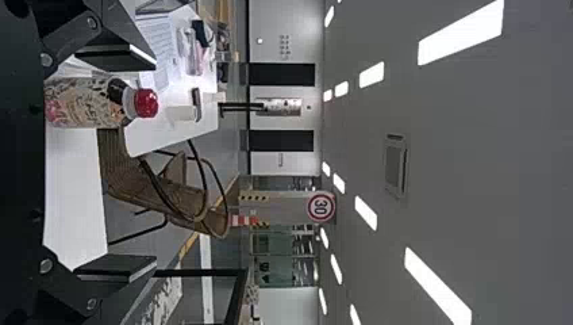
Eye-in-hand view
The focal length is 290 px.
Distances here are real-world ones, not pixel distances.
Length of the straight line joining point (518, 118) and point (369, 38)?
Best guess: 3.33 m.

How far from the camera would you say point (469, 157) is?
Estimated at 2.44 m.

dist point (469, 157) to point (468, 53)?
~0.87 m

Point (369, 38) or point (518, 118): which one is nearer the camera?
point (518, 118)

how far away is point (56, 233) from the camera in this shot
Close to 0.39 m.

How much distance separates the camera from point (468, 53)?
The depth is 2.43 m.

Please compare point (453, 259) and point (504, 289) and say which is nearer to the camera.
Point (504, 289) sits closer.

